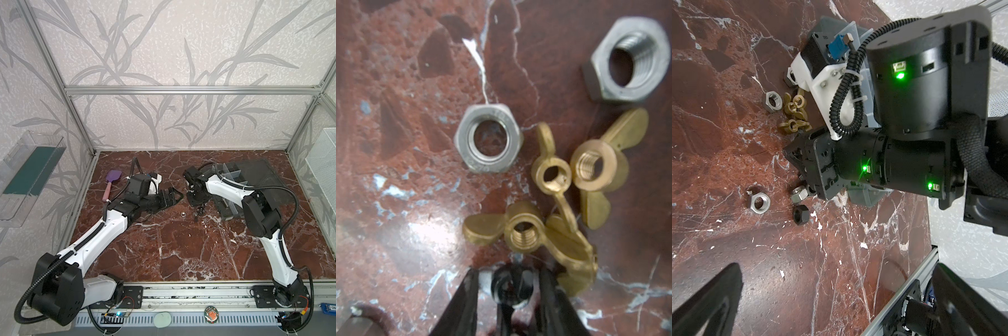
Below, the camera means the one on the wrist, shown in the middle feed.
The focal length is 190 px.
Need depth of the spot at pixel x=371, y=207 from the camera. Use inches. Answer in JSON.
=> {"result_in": 3.6}
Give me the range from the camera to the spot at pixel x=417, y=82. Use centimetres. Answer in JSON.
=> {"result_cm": 7.8}
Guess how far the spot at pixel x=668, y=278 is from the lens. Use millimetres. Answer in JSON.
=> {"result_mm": 94}
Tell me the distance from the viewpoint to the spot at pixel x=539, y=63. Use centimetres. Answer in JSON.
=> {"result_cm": 7.5}
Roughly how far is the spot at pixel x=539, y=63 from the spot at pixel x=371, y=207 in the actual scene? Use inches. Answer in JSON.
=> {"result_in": 3.8}
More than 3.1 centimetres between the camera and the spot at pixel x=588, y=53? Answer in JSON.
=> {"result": true}
